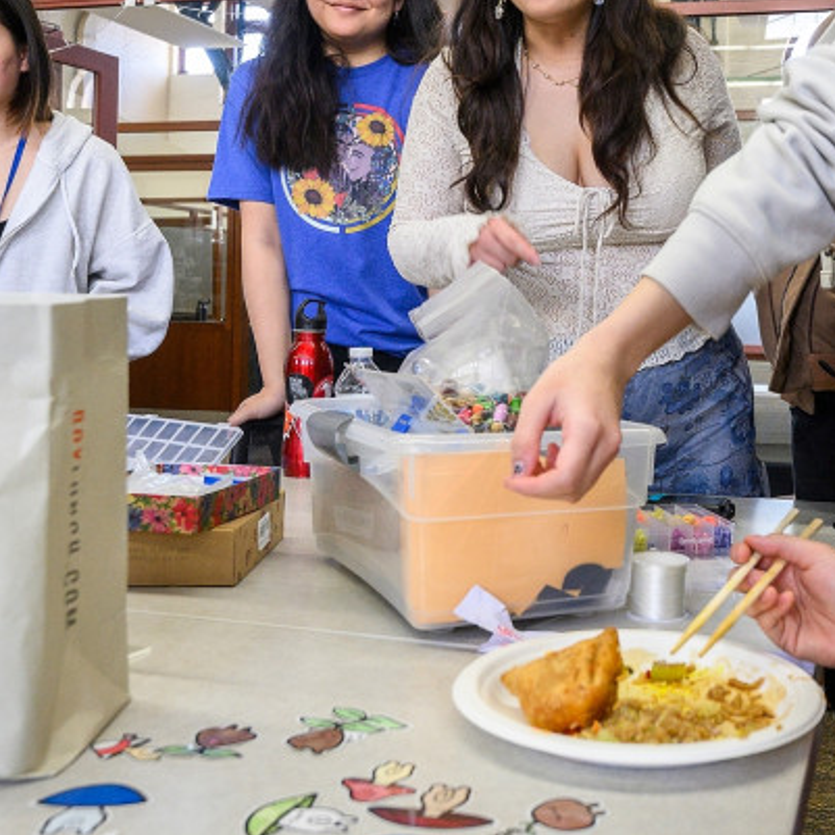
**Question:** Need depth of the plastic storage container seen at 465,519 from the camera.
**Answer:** 1.085m

